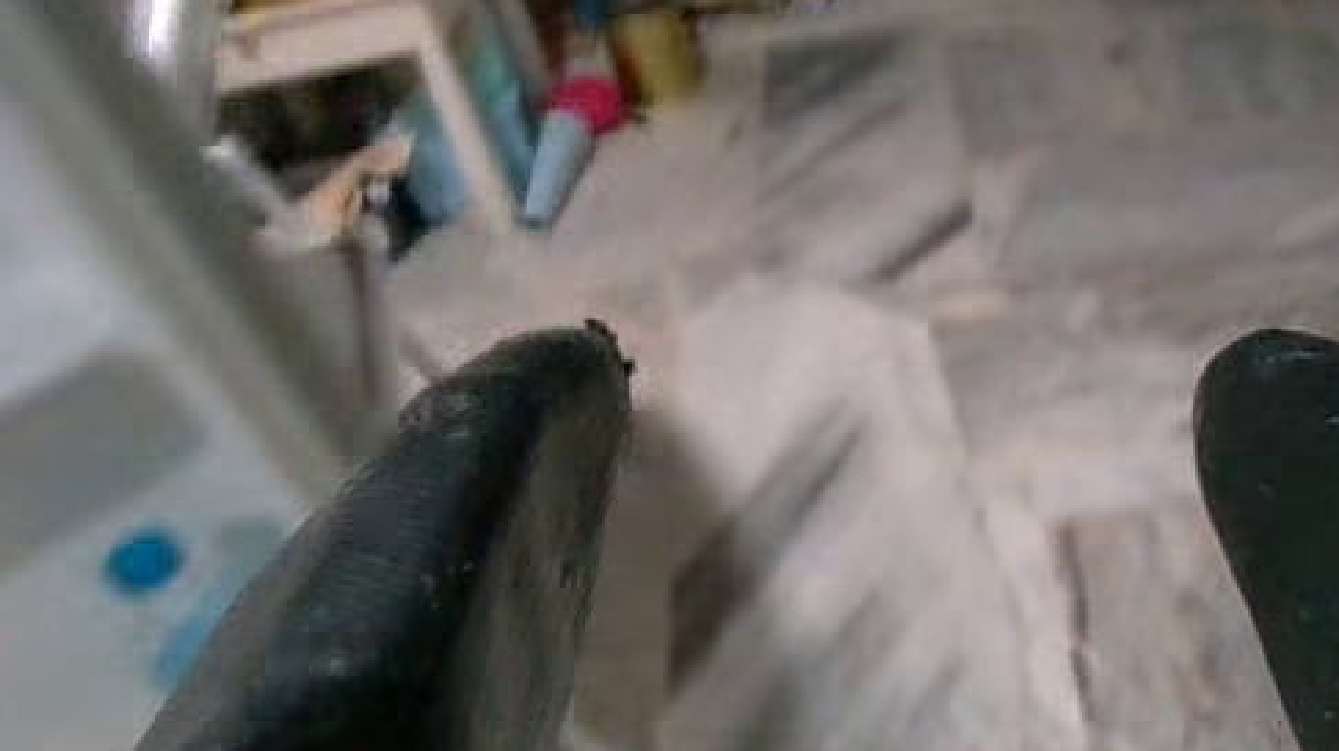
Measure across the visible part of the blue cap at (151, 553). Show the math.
Physical size: about 3.3 cm
Edges: (118, 586), (171, 534)
Apparent size = sqrt((171 - 118)^2 + (586 - 534)^2) = 74 px
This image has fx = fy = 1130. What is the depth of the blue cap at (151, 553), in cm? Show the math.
Distance = focal length * physical size / apparent size = 1130 * 3.3 / 74 = 50.4 cm
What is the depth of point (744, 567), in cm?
112.4
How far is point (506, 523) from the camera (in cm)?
6.8
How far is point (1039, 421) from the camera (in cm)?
121.4
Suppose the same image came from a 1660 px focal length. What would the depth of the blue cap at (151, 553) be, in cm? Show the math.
Distance = focal length * physical size / apparent size = 1660 * 3.3 / 74 = 74.0 cm
